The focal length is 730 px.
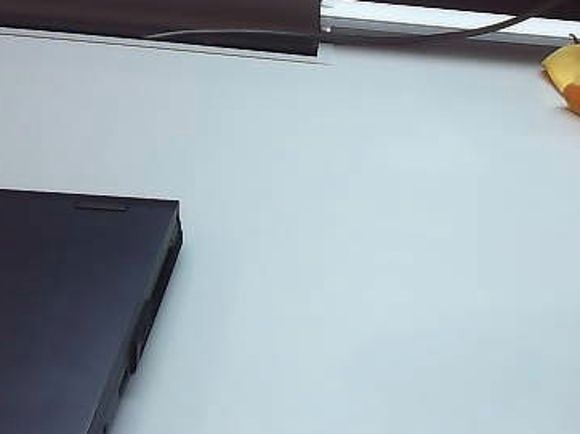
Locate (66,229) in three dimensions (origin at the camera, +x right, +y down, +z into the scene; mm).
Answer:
(-105, 7, 364)

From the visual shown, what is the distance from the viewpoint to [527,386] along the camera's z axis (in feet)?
0.999

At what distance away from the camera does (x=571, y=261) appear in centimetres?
39.4

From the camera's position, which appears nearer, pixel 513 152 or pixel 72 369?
pixel 72 369

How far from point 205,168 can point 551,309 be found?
0.234 metres

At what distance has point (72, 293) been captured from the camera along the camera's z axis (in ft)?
1.044

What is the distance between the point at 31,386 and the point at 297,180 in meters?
0.238

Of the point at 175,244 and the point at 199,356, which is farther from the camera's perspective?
the point at 175,244

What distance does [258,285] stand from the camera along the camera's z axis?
36.6cm

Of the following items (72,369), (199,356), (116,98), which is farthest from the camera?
(116,98)

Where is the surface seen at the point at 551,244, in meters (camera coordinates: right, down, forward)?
(0.152, 0.015, 0.411)

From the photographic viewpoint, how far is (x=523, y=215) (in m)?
0.441

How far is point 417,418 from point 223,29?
51.0 cm

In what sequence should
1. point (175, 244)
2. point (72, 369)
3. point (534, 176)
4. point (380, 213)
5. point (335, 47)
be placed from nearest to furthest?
point (72, 369) < point (175, 244) < point (380, 213) < point (534, 176) < point (335, 47)

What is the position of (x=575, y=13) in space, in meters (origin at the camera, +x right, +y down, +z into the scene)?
(0.296, -0.212, 0.747)

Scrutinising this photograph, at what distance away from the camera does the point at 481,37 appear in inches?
29.93

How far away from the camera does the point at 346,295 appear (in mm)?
360

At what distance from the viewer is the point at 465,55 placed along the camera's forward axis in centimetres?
71.9

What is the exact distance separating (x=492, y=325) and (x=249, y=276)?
124mm

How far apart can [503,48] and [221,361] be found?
0.547m

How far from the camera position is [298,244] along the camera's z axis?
0.401 meters

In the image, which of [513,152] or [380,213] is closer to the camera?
[380,213]

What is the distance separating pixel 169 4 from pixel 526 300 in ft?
1.731
